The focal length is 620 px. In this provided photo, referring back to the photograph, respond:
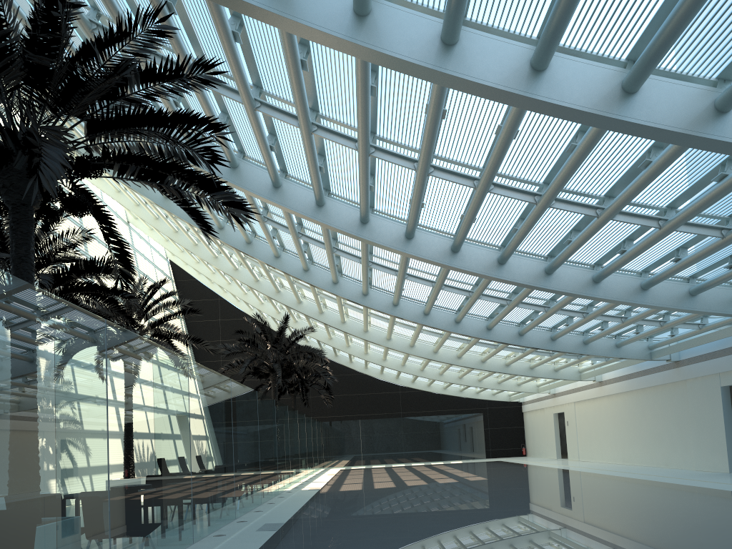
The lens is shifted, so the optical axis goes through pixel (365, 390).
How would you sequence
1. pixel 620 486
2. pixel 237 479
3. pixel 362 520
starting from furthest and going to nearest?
1. pixel 620 486
2. pixel 237 479
3. pixel 362 520

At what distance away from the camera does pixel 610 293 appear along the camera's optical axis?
12.4 m

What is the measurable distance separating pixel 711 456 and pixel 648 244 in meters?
9.41

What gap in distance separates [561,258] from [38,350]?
30.3 ft

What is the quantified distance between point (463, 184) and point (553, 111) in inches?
122

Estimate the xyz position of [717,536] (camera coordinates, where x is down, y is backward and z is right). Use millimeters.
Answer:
(1734, -7402, 4173)

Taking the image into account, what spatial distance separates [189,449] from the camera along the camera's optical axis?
8.86 meters

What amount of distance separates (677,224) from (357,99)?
495 centimetres

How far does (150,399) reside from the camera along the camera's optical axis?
7.35 metres

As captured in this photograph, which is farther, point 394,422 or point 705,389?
point 394,422

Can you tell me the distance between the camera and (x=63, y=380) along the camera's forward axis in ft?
17.2

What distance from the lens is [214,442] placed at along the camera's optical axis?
33.7ft

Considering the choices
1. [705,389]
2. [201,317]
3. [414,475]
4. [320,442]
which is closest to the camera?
[705,389]

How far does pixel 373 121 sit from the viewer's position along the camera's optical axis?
30.3 ft

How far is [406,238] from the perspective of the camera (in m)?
12.5

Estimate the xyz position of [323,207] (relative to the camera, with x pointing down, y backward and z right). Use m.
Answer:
(-3.67, -12.52, -0.85)

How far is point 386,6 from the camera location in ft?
21.1

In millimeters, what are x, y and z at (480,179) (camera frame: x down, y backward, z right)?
(-3121, -9232, 1689)

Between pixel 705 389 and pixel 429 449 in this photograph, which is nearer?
pixel 705 389

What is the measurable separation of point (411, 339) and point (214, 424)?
51.9ft

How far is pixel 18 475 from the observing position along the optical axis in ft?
14.8

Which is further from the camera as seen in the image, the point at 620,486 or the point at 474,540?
the point at 620,486

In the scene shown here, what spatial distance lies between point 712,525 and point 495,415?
95.0ft
